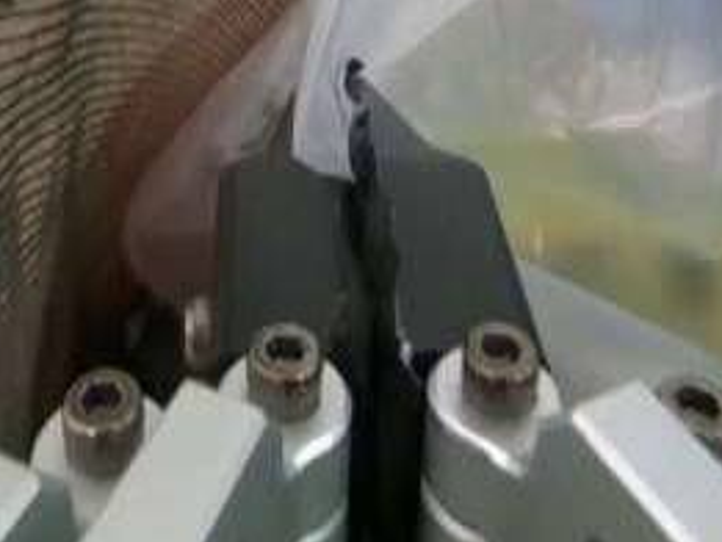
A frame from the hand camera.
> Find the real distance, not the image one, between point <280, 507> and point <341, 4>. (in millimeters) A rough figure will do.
About 72 mm, straight-line.
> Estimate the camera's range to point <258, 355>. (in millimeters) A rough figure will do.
I'd say 92 mm.
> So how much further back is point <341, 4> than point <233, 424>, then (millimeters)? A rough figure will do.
61 mm farther.
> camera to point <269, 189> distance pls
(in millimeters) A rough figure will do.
It's 118 mm away.
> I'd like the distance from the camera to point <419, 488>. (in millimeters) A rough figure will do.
Estimated at 97 mm.
